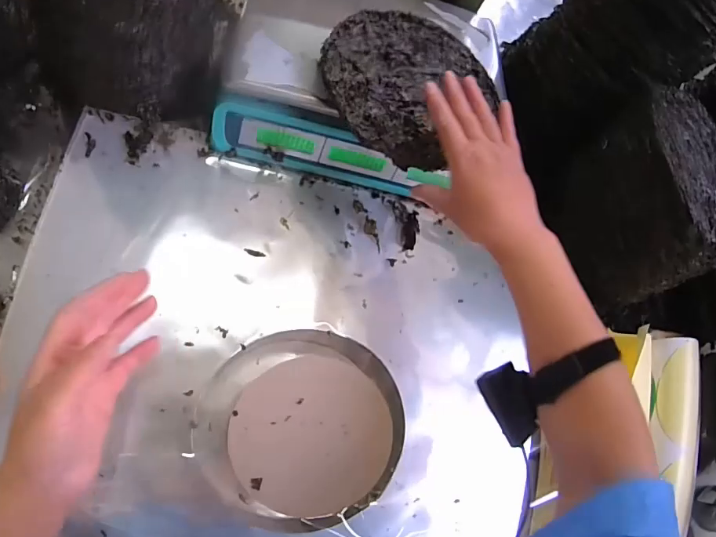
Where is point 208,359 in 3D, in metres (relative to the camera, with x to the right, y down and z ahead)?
(-0.132, 0.085, 0.419)

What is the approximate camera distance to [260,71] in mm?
438

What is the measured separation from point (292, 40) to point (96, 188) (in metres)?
0.26

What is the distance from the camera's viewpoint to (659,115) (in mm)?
404

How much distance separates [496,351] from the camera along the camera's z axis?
53.7 centimetres

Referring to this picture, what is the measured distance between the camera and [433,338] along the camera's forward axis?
0.51 m

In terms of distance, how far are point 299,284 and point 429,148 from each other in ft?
0.61

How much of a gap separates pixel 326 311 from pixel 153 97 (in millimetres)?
296

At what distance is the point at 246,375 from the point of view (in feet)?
1.27

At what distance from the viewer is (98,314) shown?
0.893 feet

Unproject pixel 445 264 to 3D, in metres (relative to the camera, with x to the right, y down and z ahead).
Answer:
(0.101, -0.003, 0.549)

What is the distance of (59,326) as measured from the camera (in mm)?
248

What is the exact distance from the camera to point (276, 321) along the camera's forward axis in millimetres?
457

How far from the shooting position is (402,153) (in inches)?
17.10

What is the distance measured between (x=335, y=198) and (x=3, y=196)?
369mm

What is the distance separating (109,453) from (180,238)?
8.92 inches

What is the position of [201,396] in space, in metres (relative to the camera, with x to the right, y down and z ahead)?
(-0.122, 0.107, 0.368)
